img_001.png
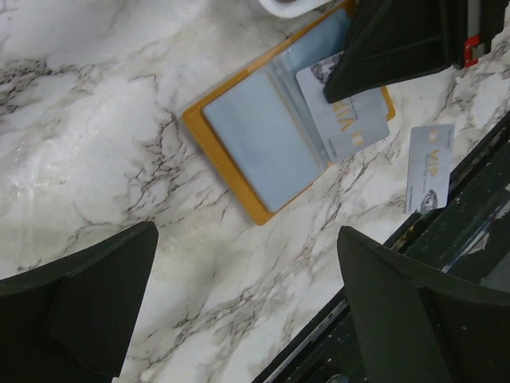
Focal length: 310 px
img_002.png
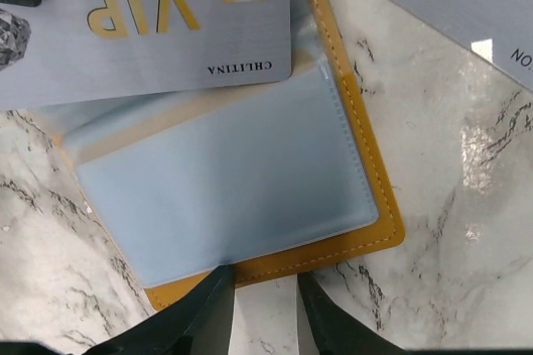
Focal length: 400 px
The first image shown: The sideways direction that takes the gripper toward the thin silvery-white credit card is right.
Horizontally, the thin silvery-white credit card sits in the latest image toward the left.
